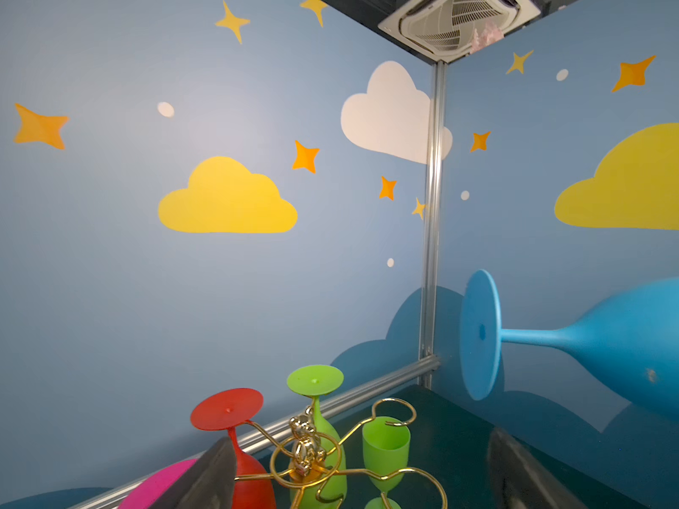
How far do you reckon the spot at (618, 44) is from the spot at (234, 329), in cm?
90.1 cm.

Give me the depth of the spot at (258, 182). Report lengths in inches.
23.3 in.

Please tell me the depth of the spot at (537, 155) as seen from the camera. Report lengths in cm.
65.7 cm.

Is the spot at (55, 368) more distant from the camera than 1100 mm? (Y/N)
N.

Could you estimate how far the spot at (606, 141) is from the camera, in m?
0.557 m.

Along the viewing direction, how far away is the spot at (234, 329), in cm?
58.5 cm.

